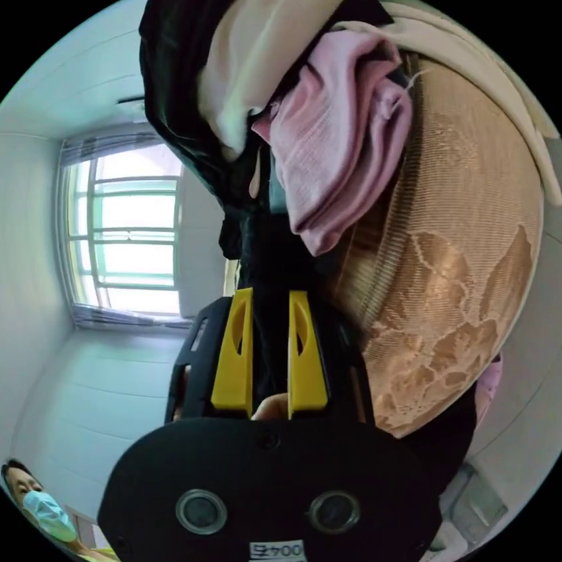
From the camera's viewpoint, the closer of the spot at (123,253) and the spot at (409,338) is the spot at (409,338).
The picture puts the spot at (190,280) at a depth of 2.61 m.
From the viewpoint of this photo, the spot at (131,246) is 2.28 m away.
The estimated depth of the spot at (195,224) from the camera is 2.33 m.
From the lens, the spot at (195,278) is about 2.61 m away.
